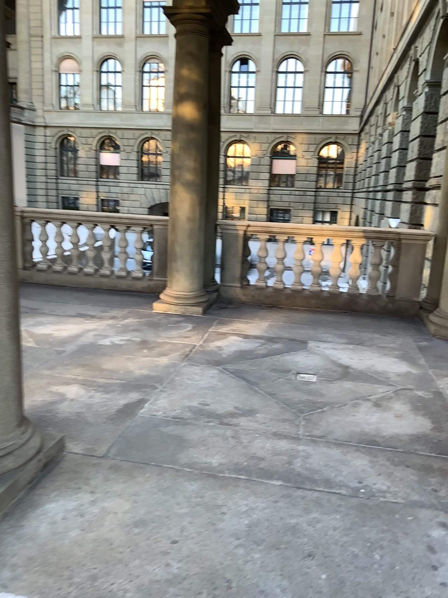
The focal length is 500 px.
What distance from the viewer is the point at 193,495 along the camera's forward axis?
2.27 meters

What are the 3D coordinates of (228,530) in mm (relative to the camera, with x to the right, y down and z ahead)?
(23, 979, 2041)

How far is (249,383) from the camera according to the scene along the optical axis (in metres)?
3.63

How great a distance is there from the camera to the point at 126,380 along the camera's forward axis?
3559 mm

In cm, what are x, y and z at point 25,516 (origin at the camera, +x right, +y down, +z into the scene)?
(-83, 94, 208)

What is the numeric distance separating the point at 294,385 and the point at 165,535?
1.80m

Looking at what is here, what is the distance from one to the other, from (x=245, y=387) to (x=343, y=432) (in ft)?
2.75

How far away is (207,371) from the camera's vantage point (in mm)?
3822

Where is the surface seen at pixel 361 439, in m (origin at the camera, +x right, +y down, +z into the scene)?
(0.79, 0.84, 2.84)

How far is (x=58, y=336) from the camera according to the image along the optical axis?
14.6 ft

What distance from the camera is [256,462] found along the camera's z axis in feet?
8.39

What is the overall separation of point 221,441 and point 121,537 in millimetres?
888

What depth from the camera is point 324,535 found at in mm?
2027

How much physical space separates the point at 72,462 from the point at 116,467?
0.23 metres

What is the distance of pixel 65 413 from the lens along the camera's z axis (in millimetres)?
3004

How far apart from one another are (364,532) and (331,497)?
252 mm

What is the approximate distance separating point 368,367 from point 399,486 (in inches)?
67.8

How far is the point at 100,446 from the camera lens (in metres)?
2.64
